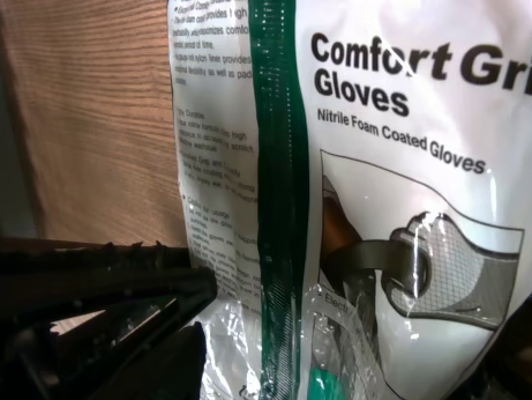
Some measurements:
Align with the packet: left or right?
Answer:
right
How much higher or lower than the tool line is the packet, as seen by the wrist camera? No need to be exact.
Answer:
up: 2 inches
